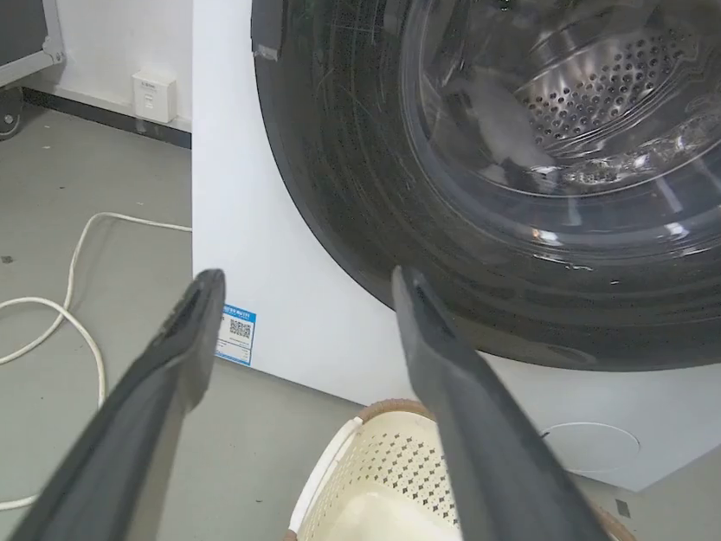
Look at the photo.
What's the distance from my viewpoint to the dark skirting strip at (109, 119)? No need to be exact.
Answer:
100 cm
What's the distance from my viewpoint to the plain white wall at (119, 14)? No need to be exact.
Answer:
83 cm
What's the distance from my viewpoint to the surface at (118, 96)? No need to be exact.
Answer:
95 cm
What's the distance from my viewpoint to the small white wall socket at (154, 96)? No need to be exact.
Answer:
91 cm
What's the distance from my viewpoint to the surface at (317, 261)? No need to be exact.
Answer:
42 cm
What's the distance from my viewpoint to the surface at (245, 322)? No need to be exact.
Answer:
51 cm
